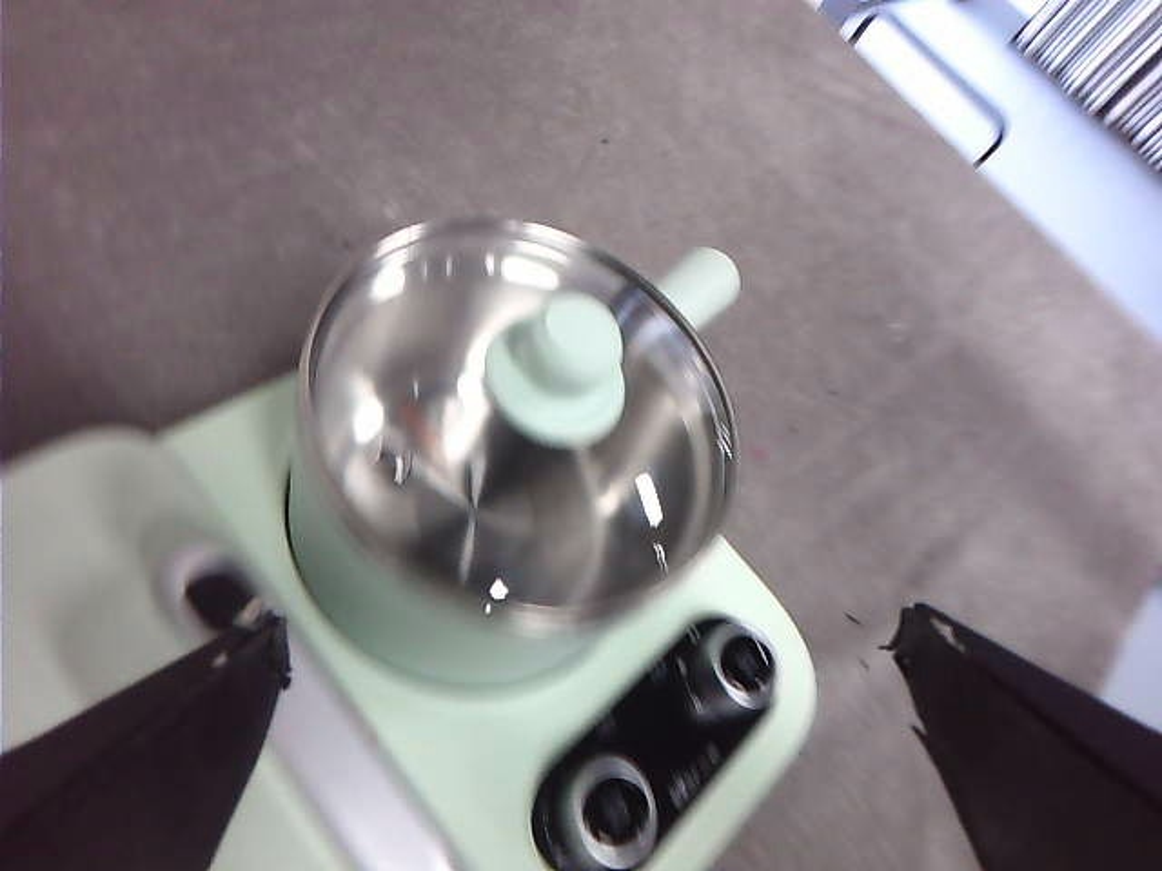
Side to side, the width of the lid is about 15.6 centimetres.
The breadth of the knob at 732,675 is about 3.8 centimetres.
